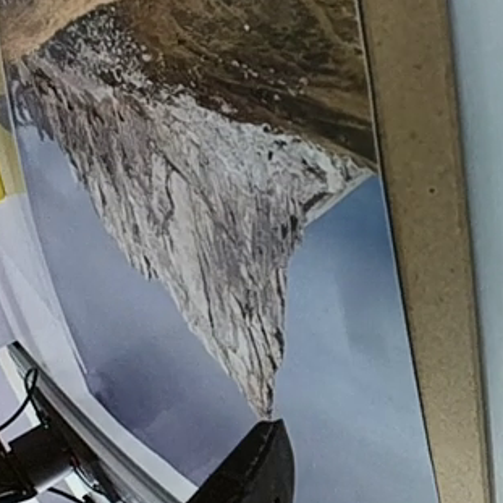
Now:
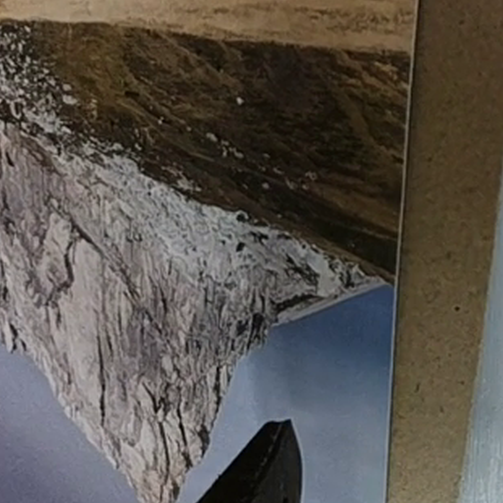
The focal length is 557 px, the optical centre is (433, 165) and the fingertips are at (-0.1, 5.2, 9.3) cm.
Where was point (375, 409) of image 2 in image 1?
[390, 298]
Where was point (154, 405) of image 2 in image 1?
[242, 311]
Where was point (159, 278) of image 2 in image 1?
[225, 195]
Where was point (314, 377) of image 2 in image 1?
[342, 271]
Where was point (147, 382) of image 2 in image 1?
[235, 291]
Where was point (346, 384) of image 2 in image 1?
[365, 274]
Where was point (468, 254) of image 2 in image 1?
[429, 132]
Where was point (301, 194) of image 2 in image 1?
[300, 99]
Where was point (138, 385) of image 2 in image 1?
[229, 295]
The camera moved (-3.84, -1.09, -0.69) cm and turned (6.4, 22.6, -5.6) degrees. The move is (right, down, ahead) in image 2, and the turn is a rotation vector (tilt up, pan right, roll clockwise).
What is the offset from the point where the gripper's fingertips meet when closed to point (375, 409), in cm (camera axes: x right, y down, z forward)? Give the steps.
Match in image 1: (390, 298)
Lens distortion: noticeable, but triangulation still works here
Without the rotation = (390, 298) rotated by (-6.4, -22.6, 5.6) degrees = (123, 371)
Disparity in x = 123 - 375 = -252 px
Pixels from centre = 123 - 433 = -310 px
Depth = (focal length * move right - pixels from centre * move ahead) / disparity = (557 * (-3.84) - (-310) * (-0.69)) / (-252) = (-2138.88 - 213.9) / (-252) = -2352.78 / (-252) = 9.3 cm
Right of the camera ≈ -1.0 cm
Down from the camera ≈ 4.4 cm
From the fingertips = (right, down, depth) - fingertips = (-1.0, 4.4, 9.3) - (-0.1, 5.2, 9.3) = (-0.9, -0.8, 0.0) cm
Between the fingers? yes
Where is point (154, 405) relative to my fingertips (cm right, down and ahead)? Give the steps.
Match in image 1: (242, 311)
Lens distortion: too large to triangulate
Depth ≈ 11.0 cm
Right of the camera ≈ -6.5 cm
Down from the camera ≈ 5.6 cm
From the fingertips = (right, down, depth) - fingertips = (-6.5, 5.6, 11.0) - (-0.1, 5.2, 9.3) = (-6.4, 0.4, 1.7) cm
Between the fingers? no
